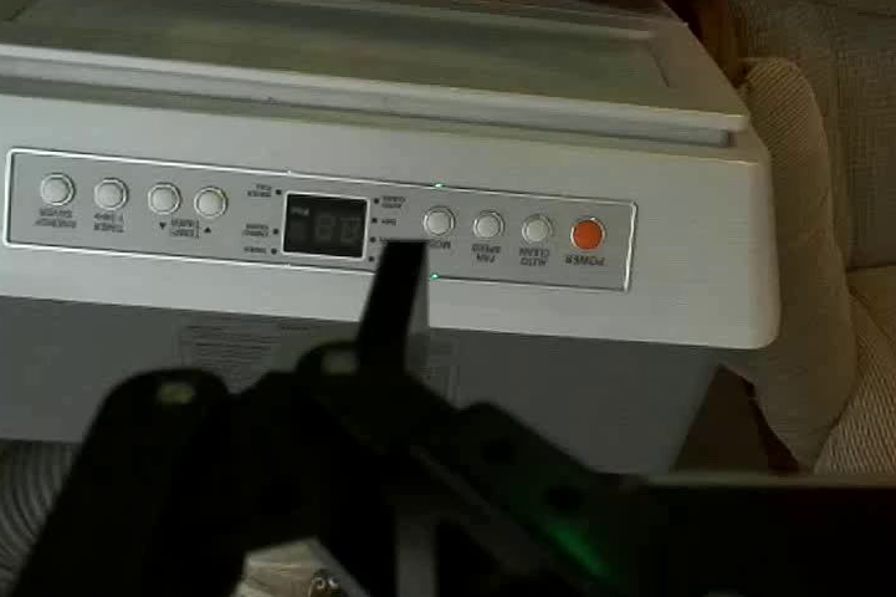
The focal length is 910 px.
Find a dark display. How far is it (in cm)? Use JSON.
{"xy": [326, 226], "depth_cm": 46.2}
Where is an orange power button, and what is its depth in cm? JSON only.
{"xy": [587, 234], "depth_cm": 47.4}
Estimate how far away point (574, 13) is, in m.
0.61
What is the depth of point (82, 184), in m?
0.45
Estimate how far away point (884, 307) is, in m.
0.87
